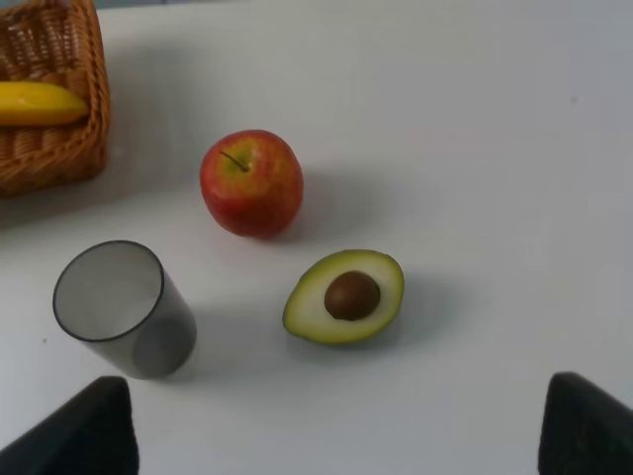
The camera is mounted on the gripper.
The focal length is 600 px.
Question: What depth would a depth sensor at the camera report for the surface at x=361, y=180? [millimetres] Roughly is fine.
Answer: 525

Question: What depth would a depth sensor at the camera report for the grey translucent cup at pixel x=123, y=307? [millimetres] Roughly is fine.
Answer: 441

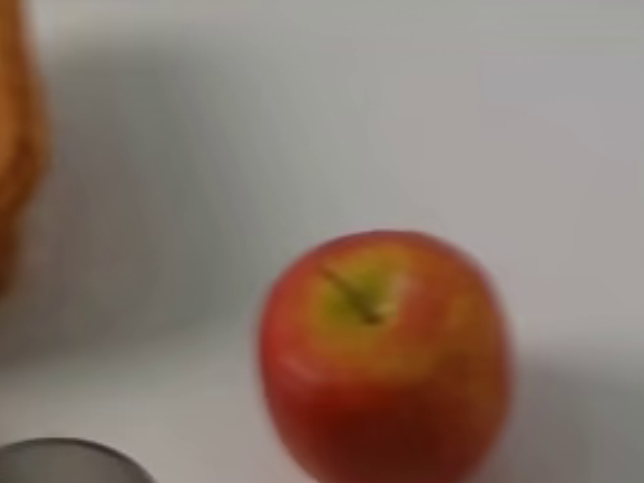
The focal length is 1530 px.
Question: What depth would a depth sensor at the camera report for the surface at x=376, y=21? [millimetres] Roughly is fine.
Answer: 685

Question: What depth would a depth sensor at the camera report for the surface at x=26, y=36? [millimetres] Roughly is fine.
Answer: 597

